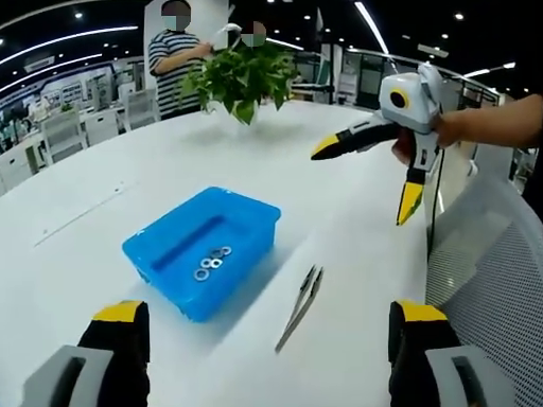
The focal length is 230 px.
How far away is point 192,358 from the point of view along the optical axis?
0.162m

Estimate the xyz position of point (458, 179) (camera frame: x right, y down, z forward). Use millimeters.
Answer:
(2797, -359, 2463)

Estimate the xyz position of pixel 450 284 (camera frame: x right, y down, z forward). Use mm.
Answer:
(260, 117, 232)

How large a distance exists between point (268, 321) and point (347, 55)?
20.839ft

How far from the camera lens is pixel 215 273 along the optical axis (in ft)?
0.641

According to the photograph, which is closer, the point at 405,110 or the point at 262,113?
the point at 405,110

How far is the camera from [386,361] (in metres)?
0.157

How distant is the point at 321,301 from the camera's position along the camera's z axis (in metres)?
0.227

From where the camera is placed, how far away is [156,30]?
2377mm

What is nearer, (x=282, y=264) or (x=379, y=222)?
(x=282, y=264)

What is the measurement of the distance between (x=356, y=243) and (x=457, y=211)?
0.199m

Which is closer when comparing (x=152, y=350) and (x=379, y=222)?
(x=152, y=350)

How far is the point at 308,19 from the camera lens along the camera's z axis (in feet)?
12.196

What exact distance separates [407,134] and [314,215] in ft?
0.646

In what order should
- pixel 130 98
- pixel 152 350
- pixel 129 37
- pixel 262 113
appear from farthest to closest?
pixel 129 37
pixel 130 98
pixel 262 113
pixel 152 350

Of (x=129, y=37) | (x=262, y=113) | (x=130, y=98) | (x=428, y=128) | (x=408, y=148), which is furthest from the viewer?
(x=129, y=37)

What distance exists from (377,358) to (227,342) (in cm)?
14.8

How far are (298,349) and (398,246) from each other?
22.1 cm

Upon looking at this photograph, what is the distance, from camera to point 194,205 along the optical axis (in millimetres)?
302

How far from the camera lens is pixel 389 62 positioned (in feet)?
14.195

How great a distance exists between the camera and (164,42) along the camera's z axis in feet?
3.236

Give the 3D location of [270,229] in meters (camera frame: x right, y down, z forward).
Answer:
(-0.001, 0.032, 0.272)

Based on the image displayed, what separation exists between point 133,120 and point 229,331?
2778 millimetres
